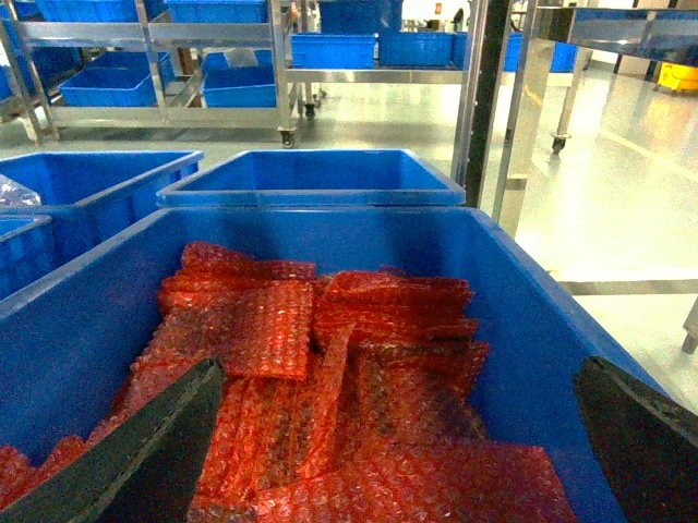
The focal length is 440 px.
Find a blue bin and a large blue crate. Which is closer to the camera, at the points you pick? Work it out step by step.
Blue bin: pixel (372, 177), depth ~ 93.1 cm
Large blue crate: pixel (76, 327), depth ~ 30.1 cm
Comparison: 30.1 < 93.1
Closer to the camera: large blue crate
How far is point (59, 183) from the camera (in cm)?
91.3
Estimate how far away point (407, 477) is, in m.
0.222
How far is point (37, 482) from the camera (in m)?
0.237
